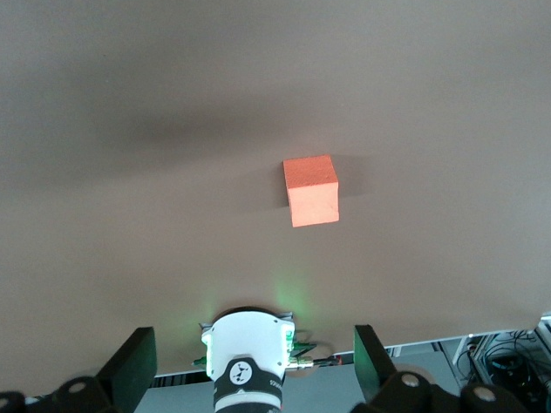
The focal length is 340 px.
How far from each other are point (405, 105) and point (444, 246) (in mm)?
281

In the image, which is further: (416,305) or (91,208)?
(416,305)

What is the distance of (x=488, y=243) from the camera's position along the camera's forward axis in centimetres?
55.9

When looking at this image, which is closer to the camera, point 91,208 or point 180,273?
point 91,208

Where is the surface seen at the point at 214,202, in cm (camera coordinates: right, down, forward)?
(-8.4, -0.5, 47.1)

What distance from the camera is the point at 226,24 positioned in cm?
32.6

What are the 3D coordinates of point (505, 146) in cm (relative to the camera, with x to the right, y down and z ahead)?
(30.0, -7.8, 43.5)

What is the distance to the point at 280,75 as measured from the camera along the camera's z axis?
0.36m

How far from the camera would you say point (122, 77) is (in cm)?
35.3

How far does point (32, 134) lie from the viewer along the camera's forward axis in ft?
1.28

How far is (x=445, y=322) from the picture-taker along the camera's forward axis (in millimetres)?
724

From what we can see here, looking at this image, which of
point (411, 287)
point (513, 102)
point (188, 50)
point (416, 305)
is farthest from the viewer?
point (416, 305)

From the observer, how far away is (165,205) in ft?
1.54

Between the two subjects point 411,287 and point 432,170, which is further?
point 411,287

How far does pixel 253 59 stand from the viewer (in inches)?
13.72

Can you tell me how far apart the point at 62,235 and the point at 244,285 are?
0.30 meters

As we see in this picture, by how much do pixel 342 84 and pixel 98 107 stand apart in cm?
27.2

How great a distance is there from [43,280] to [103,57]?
414 mm

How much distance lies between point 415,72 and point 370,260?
1.038 feet

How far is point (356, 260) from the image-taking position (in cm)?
56.9

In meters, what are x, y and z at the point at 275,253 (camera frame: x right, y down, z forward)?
(0.001, 0.077, 0.548)

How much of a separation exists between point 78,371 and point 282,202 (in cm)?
68.0

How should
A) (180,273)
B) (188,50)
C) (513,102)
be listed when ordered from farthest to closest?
(180,273), (513,102), (188,50)
